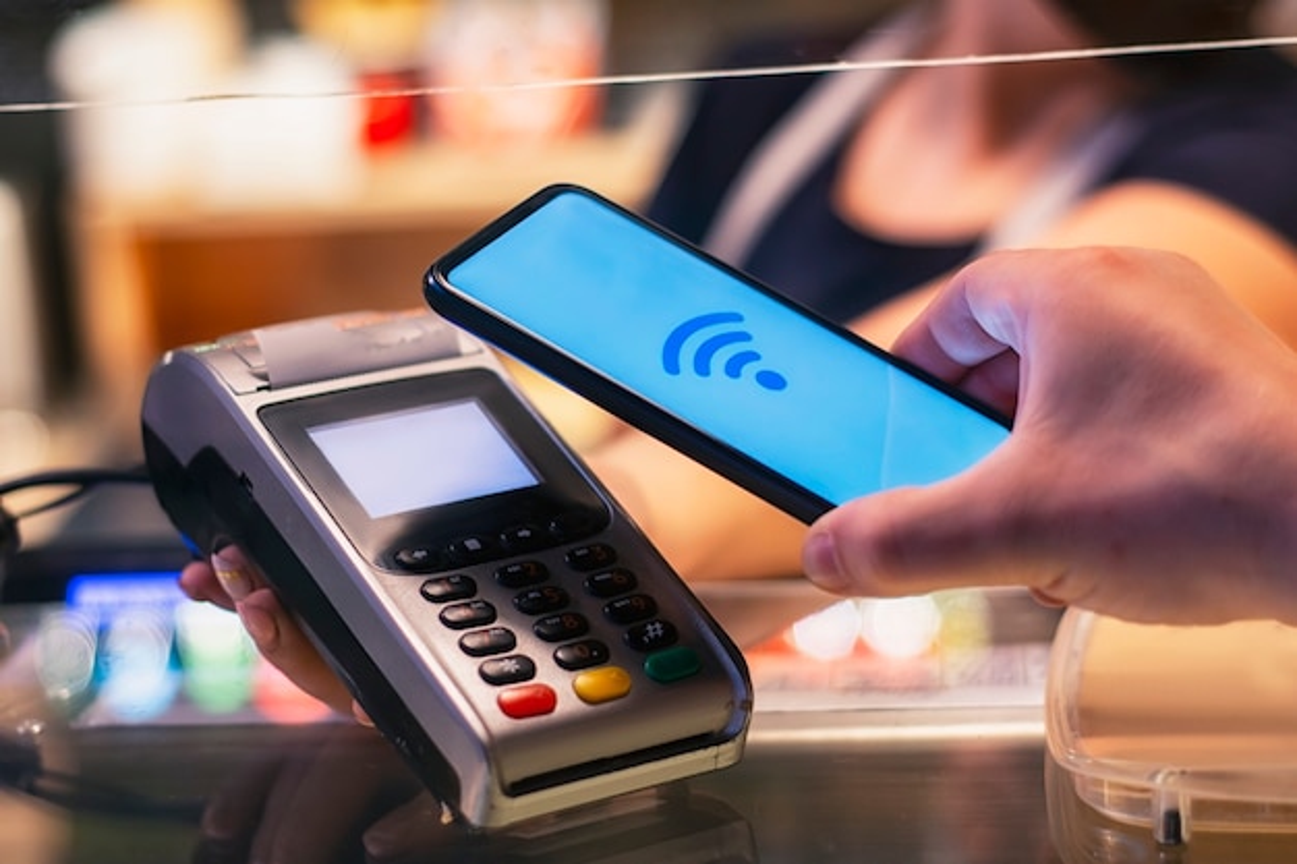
The terminal keypad near (x=554, y=618) length? Tell me briefly. Approximately 87 mm.
What is the depth value of the terminal keypad near (x=554, y=618)? Tell me briefly. Close to 709 mm.
